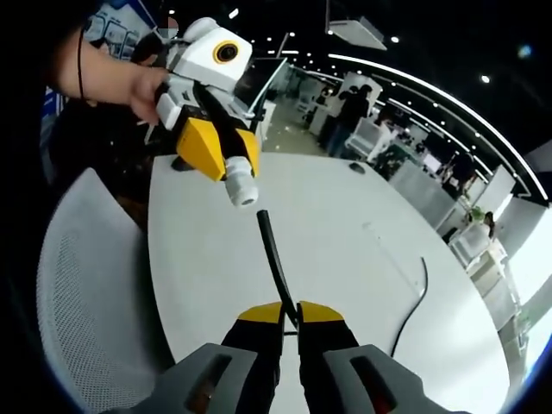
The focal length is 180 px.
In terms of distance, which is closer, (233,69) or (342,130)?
(233,69)

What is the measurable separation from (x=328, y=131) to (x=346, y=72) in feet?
8.559

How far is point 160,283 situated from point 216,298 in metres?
0.099

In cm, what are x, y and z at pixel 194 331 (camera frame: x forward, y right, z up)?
(20.3, -13.2, -17.2)

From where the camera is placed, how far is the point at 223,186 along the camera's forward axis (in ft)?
1.535

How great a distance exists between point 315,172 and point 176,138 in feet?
2.113

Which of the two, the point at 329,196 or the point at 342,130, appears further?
the point at 342,130

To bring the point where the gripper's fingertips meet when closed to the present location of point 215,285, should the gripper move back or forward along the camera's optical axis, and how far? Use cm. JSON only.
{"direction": "forward", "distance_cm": 14.6}

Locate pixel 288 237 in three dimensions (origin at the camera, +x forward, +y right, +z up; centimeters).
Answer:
(40.8, 0.9, -5.3)

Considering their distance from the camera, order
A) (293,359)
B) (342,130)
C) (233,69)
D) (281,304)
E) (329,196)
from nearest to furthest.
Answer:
1. (281,304)
2. (233,69)
3. (293,359)
4. (329,196)
5. (342,130)

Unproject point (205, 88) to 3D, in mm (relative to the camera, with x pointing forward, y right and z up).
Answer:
(147, -84, 135)

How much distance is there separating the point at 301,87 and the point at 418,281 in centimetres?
529.3

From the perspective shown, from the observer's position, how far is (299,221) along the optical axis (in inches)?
18.18

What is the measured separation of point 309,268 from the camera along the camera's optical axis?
0.362 metres

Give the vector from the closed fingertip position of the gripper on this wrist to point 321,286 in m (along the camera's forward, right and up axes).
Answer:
(0.211, 0.068, -0.082)

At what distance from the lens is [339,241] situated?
1.483 feet

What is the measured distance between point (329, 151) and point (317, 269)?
131.76 inches

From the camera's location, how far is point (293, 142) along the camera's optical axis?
3176mm

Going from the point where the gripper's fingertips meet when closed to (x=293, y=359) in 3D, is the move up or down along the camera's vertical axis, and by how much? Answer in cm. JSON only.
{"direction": "down", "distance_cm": 16.2}

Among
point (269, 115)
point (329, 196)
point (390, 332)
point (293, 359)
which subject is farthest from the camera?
point (269, 115)

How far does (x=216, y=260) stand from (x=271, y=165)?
428 mm

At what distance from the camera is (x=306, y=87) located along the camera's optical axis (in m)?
4.138

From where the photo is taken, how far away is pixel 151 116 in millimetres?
158

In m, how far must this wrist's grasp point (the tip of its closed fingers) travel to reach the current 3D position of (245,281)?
0.194

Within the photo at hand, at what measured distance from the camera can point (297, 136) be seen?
11.609 feet

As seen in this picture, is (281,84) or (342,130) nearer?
(342,130)

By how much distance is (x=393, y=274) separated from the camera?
1.387ft
